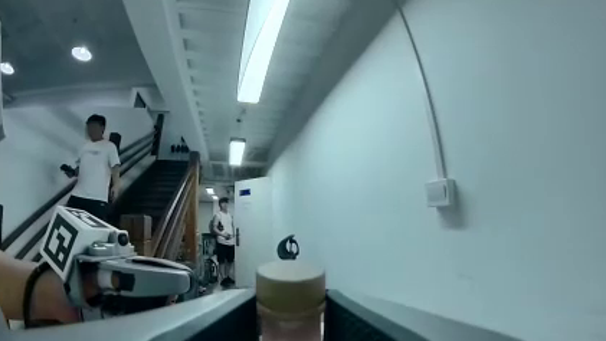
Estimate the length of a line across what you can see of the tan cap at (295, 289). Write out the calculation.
Real size ≈ 3.0 cm
Opposite edges: (256, 289), (324, 289)
Apparent size = 324 − 256 = 68 px
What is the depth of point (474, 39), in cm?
51.0
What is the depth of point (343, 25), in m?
1.36
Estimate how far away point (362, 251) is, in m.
1.13
